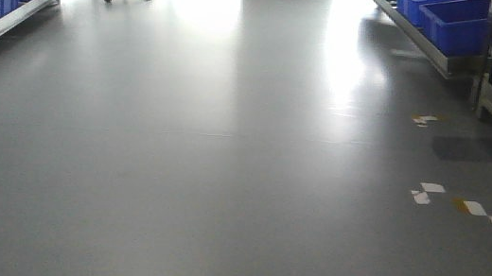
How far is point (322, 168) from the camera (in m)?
1.732
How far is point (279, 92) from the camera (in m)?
2.423
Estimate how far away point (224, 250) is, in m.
1.367
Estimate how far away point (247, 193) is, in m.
1.616
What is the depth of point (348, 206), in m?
1.532
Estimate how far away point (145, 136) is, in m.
1.959
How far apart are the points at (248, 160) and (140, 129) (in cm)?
52.2
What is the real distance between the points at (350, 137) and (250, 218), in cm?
66.9
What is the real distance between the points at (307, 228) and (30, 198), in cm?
91.1
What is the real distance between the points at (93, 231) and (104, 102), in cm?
91.3
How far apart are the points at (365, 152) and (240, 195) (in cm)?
54.7
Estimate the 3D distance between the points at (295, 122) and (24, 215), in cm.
112.8
